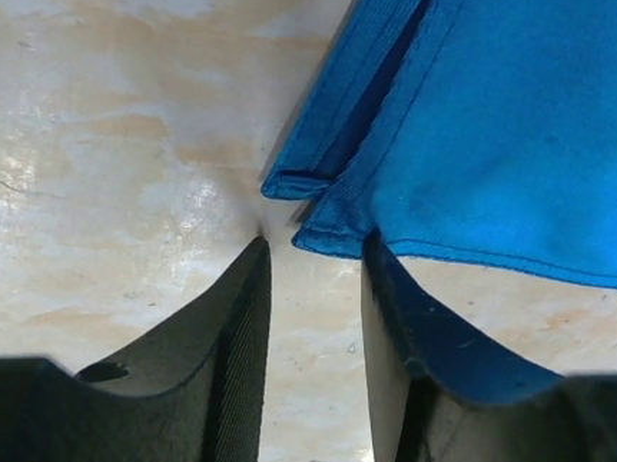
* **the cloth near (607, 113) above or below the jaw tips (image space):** above
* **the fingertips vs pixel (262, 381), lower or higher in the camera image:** higher
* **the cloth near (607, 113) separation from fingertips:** 0.073 meters
